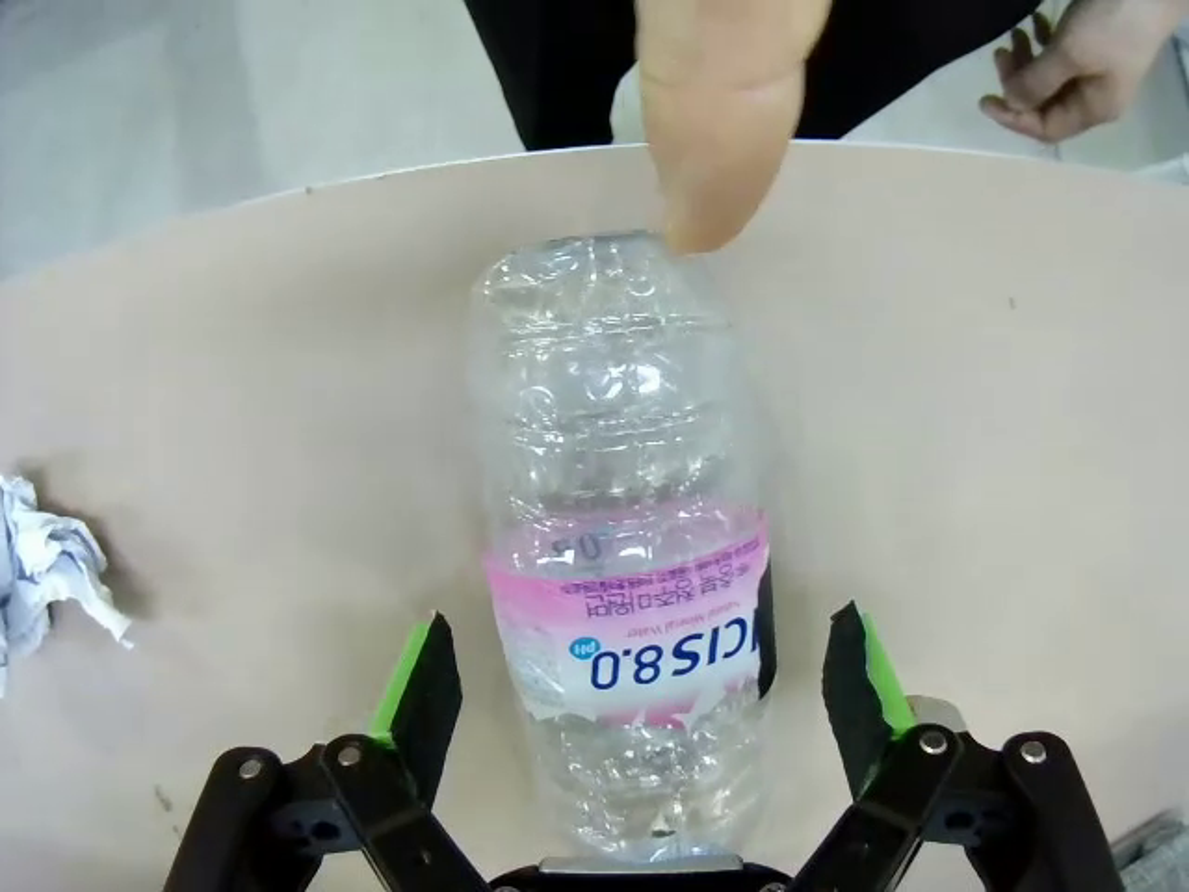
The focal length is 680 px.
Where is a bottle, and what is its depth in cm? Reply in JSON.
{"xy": [628, 580], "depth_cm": 11.5}
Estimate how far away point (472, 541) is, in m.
0.163
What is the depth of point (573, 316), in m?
0.120
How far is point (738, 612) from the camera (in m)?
0.121
